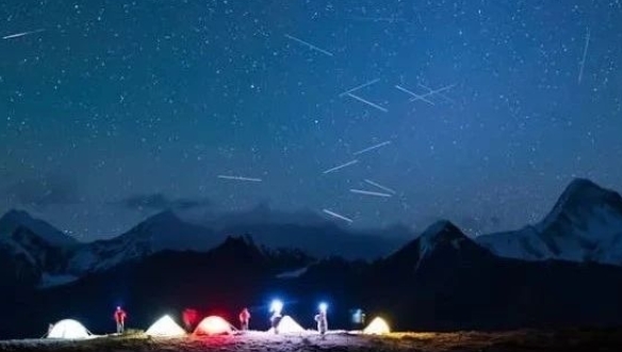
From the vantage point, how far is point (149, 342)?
79.0m

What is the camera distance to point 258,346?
77.5m

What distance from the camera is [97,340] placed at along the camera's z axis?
7920 cm

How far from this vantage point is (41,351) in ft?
257

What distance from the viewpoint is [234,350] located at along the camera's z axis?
76841 mm

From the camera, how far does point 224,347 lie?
77.0 m
